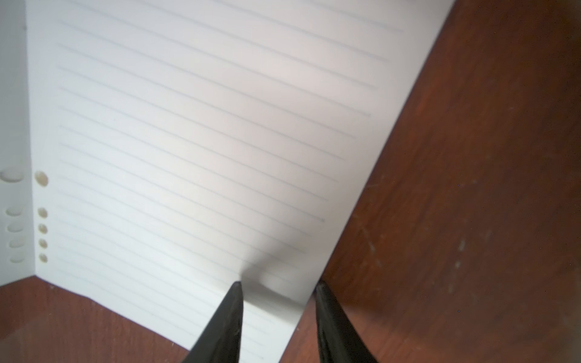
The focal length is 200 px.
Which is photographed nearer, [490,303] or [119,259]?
[490,303]

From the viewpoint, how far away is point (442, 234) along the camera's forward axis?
80mm

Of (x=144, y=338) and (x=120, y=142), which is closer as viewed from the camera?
(x=120, y=142)

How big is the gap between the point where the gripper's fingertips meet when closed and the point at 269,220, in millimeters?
35

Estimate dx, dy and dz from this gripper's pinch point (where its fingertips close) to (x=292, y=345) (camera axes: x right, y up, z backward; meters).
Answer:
(0.004, -0.031, -0.012)

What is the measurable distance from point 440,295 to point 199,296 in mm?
114

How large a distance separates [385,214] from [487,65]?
5.5 centimetres

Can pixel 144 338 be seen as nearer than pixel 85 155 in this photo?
No

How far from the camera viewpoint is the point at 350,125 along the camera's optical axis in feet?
0.245

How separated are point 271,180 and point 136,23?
7.4 cm

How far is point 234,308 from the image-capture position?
78 millimetres

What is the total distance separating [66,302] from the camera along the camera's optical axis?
128 mm

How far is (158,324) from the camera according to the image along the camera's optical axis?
11.8cm

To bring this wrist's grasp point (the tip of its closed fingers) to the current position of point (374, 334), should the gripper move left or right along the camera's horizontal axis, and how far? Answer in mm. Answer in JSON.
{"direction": "right", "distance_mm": 43}

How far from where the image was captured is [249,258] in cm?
9.7

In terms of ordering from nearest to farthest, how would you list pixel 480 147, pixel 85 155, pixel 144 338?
pixel 480 147, pixel 85 155, pixel 144 338

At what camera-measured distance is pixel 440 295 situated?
0.087 meters

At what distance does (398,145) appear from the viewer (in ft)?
0.245

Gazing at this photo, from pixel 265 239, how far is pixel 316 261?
0.024 m

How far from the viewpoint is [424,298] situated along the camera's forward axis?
0.088 metres

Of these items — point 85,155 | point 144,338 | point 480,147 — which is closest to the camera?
point 480,147

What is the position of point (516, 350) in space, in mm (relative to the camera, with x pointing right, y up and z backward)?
(100, -68, -87)

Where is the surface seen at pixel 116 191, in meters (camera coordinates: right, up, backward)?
(-0.079, -0.005, -0.096)

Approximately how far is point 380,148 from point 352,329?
59mm

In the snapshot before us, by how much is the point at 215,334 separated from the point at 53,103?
0.375 feet

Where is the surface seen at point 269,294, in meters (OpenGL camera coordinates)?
(-0.007, -0.053, -0.101)

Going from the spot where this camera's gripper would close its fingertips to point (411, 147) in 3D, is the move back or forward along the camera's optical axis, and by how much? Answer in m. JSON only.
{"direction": "back", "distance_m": 0.021}
